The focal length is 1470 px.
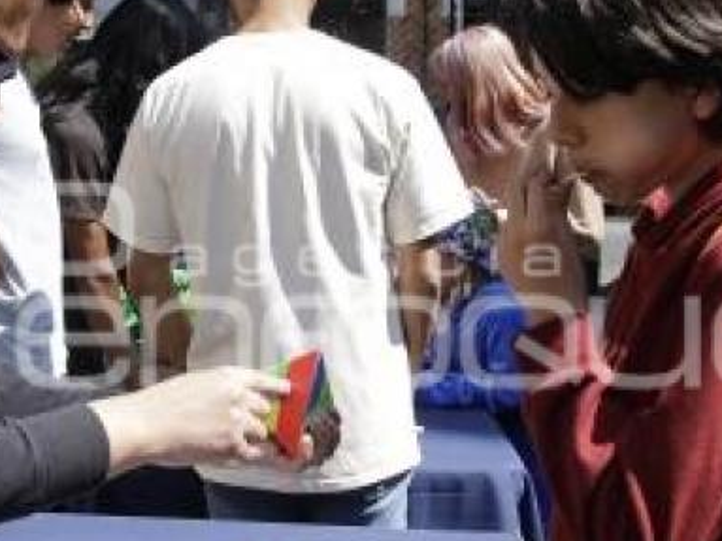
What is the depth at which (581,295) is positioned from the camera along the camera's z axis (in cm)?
152

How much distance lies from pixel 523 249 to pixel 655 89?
8.8 inches

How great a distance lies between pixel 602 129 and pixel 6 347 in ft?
6.80

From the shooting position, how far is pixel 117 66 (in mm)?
3804

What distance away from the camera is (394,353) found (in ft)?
9.15

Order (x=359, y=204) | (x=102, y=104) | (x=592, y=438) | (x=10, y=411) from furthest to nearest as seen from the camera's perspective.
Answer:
1. (x=102, y=104)
2. (x=359, y=204)
3. (x=10, y=411)
4. (x=592, y=438)

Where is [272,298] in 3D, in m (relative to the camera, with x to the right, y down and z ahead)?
(-0.16, 0.05, 2.69)

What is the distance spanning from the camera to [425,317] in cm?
295

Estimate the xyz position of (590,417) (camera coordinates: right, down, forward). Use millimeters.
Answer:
(209, 134, 1366)

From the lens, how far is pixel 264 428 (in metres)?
1.58

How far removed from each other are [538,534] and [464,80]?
115cm

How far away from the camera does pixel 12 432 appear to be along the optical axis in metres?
1.36

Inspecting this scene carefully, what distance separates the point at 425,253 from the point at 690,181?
4.60 ft

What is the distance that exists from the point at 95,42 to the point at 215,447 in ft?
8.42

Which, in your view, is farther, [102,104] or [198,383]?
[102,104]

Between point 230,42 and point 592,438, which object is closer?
point 592,438

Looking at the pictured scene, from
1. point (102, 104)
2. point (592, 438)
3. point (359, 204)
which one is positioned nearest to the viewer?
point (592, 438)

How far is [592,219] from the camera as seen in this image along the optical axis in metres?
3.18

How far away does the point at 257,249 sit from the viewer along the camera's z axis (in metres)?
2.69

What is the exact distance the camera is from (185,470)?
360 centimetres

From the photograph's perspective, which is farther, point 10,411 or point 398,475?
point 398,475

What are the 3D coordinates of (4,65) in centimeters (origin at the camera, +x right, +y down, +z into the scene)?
(-34, -20, 137)

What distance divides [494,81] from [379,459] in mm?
1357
